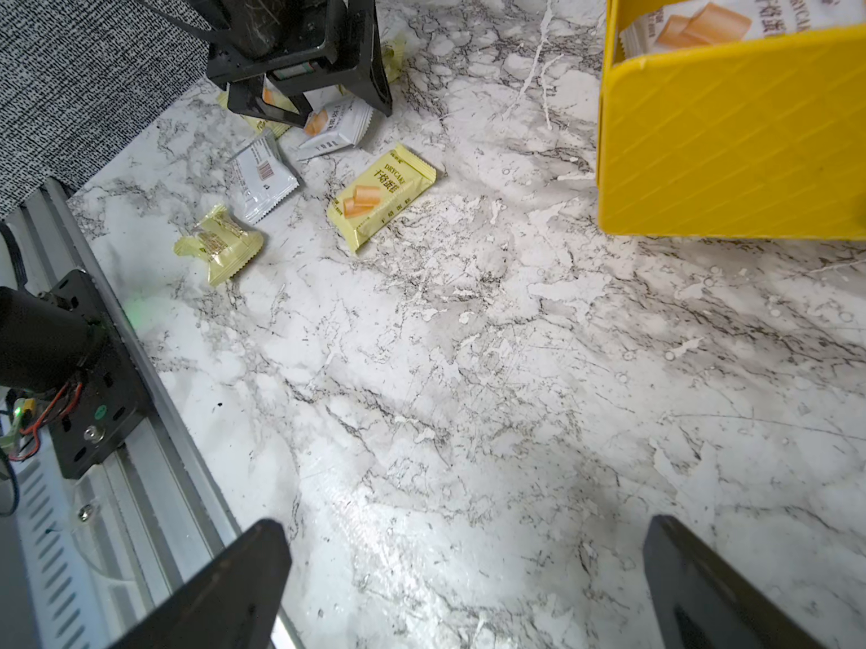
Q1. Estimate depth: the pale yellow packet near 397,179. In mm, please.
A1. 297 mm

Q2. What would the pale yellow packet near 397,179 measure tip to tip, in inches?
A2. 3.2 in

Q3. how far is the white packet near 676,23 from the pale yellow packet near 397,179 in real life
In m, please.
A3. 0.196 m

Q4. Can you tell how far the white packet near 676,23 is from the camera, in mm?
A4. 164 mm

